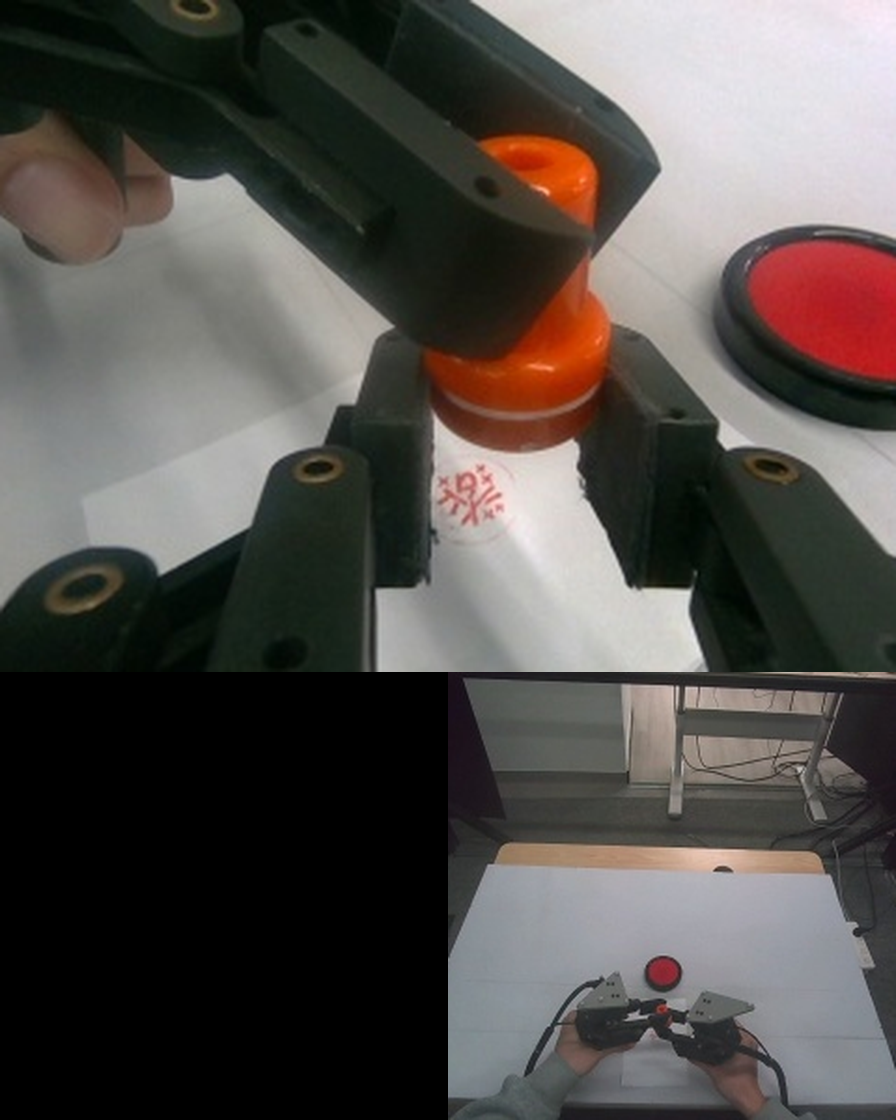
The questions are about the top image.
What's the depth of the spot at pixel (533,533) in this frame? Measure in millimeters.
around 140 mm
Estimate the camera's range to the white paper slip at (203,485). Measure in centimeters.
around 15.3 cm
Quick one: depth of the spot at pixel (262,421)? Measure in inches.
around 6.6 in
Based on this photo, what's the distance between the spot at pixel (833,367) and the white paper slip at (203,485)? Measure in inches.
around 6.3 in
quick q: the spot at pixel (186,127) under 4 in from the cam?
yes
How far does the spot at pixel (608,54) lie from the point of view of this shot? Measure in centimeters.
around 30.7 cm
